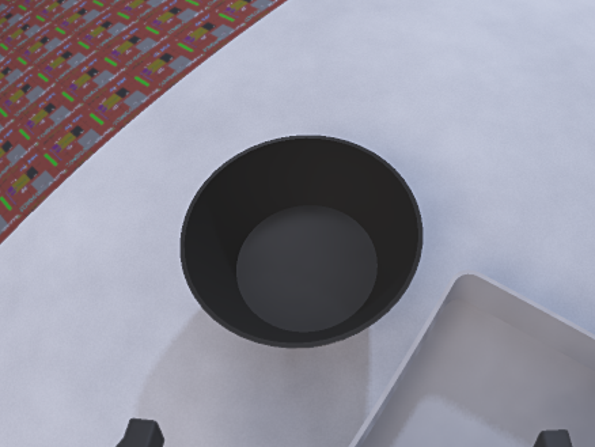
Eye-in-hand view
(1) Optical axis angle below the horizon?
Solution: ~58 degrees
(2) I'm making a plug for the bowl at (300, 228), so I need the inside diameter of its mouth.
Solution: ~7.7 centimeters
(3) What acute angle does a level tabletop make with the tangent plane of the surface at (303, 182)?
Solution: ~60 degrees
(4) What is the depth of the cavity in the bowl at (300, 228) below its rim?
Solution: ~2.6 centimeters
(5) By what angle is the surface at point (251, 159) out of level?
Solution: ~71 degrees
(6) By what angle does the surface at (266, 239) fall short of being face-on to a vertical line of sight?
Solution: ~0 degrees
